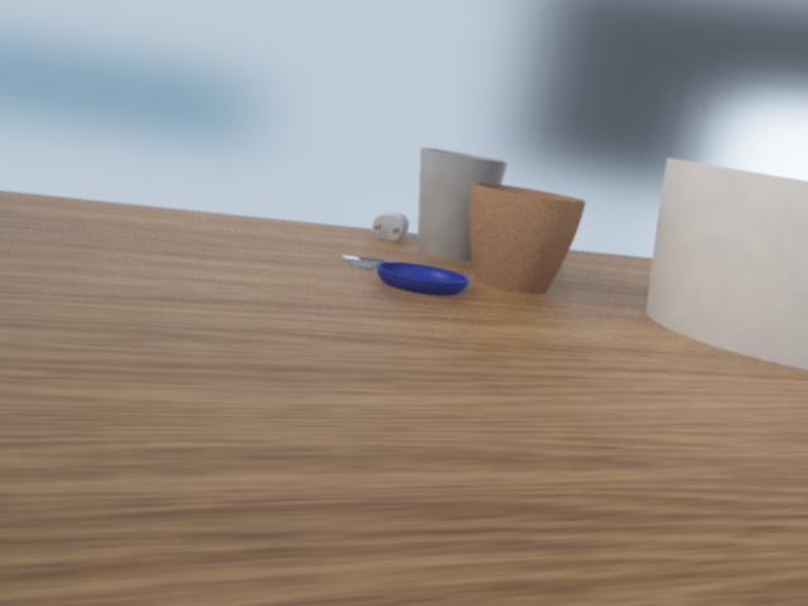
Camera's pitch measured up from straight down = 79°
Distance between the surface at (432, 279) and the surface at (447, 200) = 15.7 cm
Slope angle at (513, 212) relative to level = 83°
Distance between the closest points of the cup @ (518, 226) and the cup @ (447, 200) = 4.9 cm
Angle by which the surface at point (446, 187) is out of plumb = 8°
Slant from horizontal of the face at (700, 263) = 85°
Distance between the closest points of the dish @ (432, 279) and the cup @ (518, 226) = 3.7 cm
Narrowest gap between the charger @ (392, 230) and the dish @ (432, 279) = 18.9 cm
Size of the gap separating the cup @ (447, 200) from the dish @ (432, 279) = 14.0 cm
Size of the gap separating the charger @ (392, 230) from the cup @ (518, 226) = 14.0 cm
